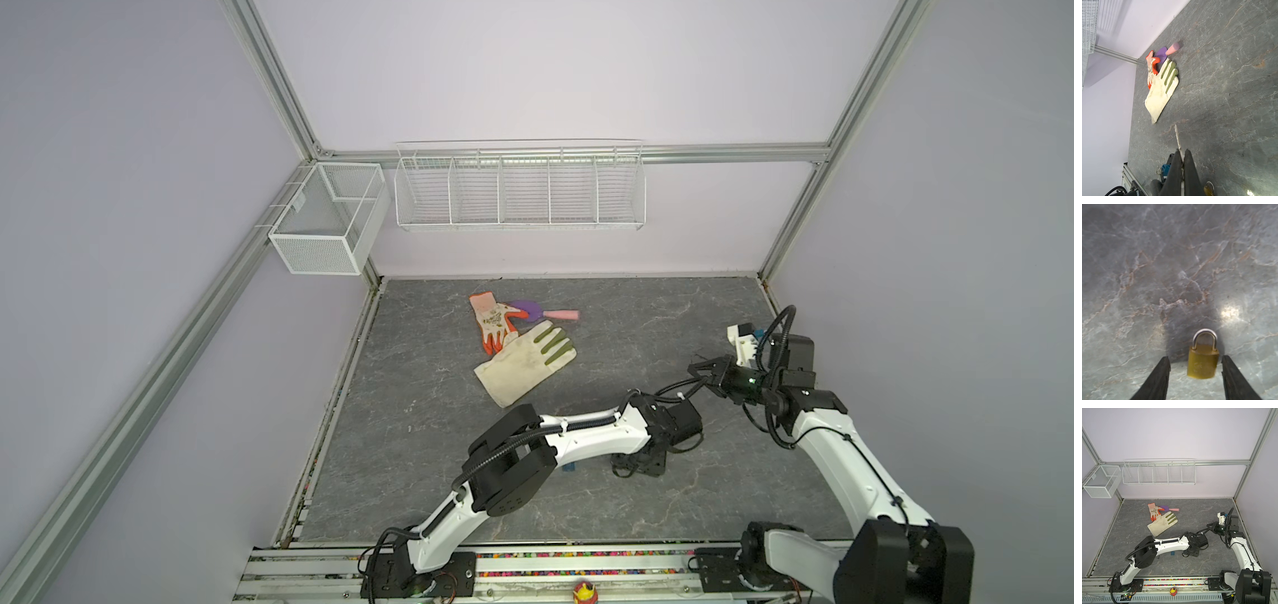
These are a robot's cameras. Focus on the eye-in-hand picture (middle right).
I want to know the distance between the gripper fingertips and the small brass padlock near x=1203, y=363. Around 0.4 in.
